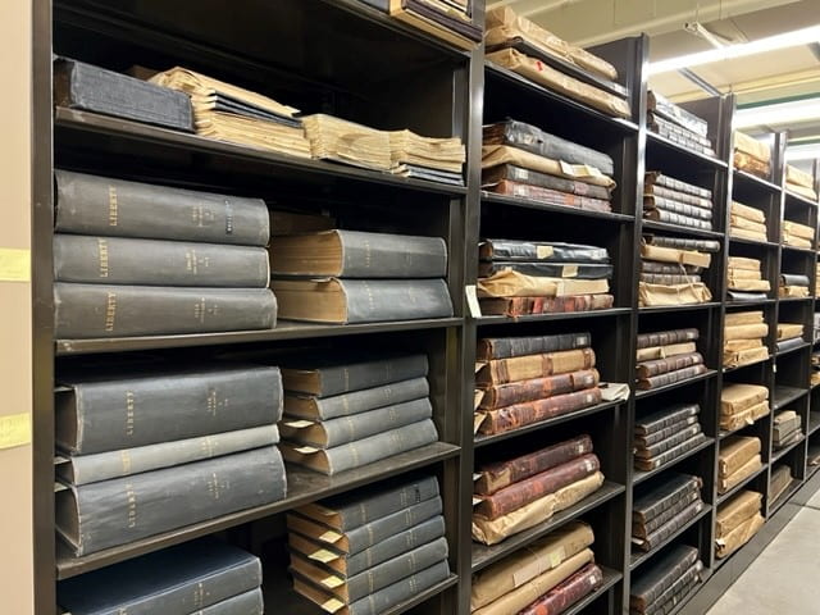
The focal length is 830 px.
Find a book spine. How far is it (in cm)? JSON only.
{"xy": [156, 310], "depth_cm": 113.6}
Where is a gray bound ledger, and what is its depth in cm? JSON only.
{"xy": [167, 500], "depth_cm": 115.7}
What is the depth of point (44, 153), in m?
1.003
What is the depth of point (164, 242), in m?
1.163
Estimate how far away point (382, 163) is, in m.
1.432
